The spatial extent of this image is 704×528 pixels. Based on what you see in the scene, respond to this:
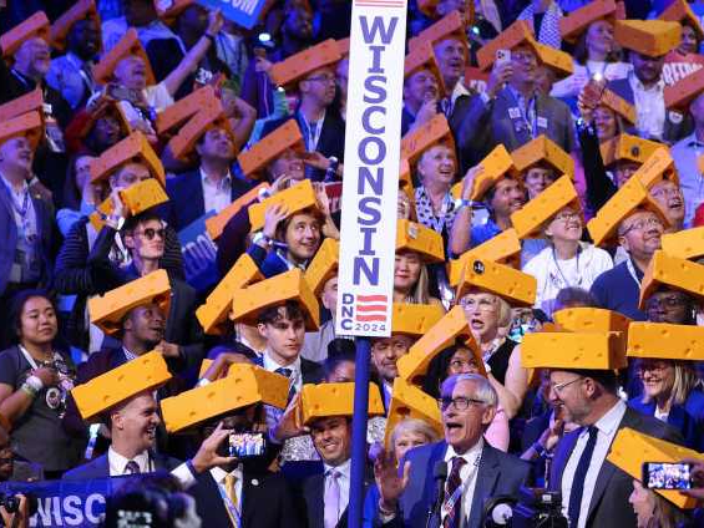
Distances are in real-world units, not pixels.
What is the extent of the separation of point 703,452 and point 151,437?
8.78 feet

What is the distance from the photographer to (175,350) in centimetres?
2092

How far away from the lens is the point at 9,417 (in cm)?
1975

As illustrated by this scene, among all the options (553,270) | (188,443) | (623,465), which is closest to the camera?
(623,465)

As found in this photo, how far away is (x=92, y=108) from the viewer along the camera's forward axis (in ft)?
88.1

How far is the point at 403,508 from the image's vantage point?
1689 centimetres

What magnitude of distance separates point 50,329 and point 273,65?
7.64 meters

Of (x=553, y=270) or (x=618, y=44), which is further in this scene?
(x=618, y=44)

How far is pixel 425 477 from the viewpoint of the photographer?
1689cm

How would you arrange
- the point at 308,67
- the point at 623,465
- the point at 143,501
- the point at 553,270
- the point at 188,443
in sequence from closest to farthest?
1. the point at 143,501
2. the point at 623,465
3. the point at 188,443
4. the point at 553,270
5. the point at 308,67

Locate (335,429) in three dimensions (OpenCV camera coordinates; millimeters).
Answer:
(-74, 751, 17797)

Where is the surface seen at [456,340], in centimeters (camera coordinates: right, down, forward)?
(51, 37, 1900)

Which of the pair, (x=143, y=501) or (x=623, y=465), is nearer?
(x=143, y=501)

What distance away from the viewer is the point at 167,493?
33.7ft

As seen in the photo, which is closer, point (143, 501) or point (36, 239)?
point (143, 501)

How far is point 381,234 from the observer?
47.1 ft

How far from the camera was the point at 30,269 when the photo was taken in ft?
79.3

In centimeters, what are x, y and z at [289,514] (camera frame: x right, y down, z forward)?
(-27, 109, 1692)

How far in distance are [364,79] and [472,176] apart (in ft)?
32.4

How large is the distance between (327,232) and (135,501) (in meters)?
12.8

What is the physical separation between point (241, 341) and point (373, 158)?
20.5 feet

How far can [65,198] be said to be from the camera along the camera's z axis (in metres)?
25.9

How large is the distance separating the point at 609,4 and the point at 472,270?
9.90 metres
